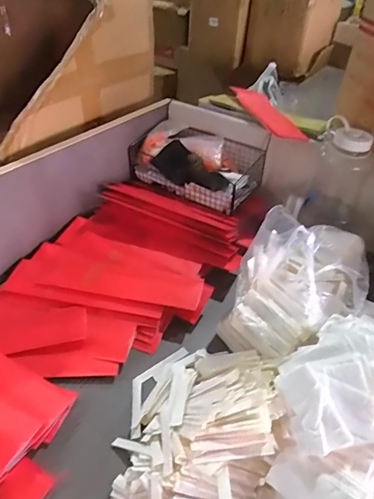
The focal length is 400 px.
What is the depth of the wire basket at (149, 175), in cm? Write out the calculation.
Endpoints: (131, 144), (258, 186)
Physical size ≈ 30.2 cm
Size in pixels = √((258 - 131)² + (186 - 144)²) = 134 px
Distance from the camera = focal length · physical size / size in pixels = 400 · 30.2 / 134 = 90.1 cm
